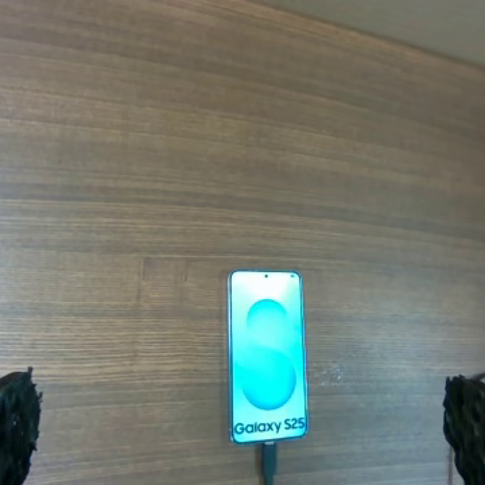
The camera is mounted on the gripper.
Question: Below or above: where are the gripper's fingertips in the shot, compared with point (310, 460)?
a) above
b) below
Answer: a)

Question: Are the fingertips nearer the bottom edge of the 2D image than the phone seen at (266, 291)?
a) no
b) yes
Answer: b)

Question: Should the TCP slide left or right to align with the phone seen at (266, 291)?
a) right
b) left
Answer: a)

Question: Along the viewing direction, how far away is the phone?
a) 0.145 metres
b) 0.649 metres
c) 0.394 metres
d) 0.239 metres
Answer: c)

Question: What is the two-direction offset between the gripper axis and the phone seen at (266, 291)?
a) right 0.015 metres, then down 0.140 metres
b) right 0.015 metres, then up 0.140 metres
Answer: a)

